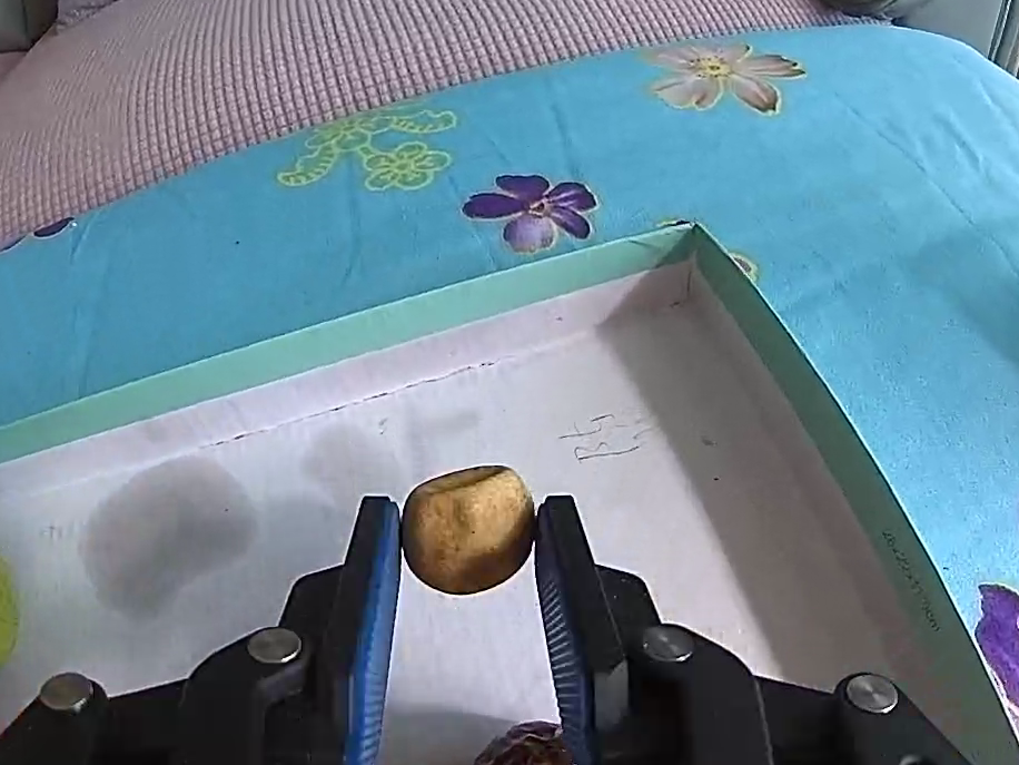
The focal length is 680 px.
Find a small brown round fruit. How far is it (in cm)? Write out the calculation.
Position in the image: (470, 529)
Edges: (468, 468), (468, 595)
Apparent size = 595 - 468 = 127 px
Actual size ≈ 2.3 cm
Distance from the camera = focal length · actual size / apparent size = 680 · 2.3 / 127 = 12.3 cm
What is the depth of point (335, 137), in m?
0.30
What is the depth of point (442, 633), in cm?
15.2
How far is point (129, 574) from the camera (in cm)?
17.2
